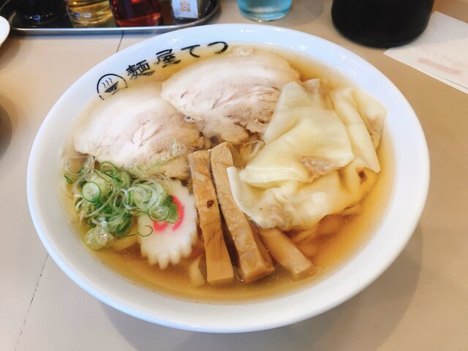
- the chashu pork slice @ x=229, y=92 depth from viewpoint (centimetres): 35
